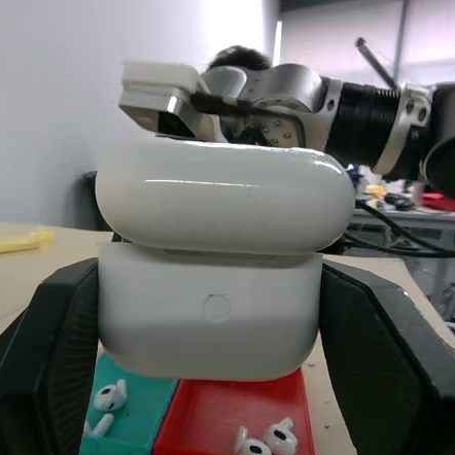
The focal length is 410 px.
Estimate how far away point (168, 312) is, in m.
0.088
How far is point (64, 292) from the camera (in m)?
0.078
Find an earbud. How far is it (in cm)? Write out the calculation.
Pixel: (249, 449)
Opposite edges: (236, 441), (269, 448)
Size in the image = sqrt((269 - 236)**2 + (448 - 441)**2) = 34 px
Actual size ~ 1.8 cm
Distance = focal length * actual size / size in the image = 410 * 1.8 / 34 = 21.7 cm
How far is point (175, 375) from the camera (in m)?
0.092
